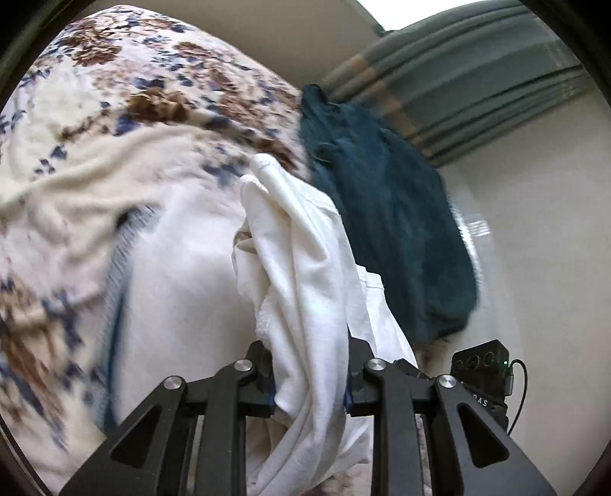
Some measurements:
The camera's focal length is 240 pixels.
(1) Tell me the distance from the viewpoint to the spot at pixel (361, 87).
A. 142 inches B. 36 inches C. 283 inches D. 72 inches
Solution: B
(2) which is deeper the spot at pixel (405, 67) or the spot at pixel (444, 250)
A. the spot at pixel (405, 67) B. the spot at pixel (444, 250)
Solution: A
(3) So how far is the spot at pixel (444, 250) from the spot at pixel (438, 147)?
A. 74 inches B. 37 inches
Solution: B
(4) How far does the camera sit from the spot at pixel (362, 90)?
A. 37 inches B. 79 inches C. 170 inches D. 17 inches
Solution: A
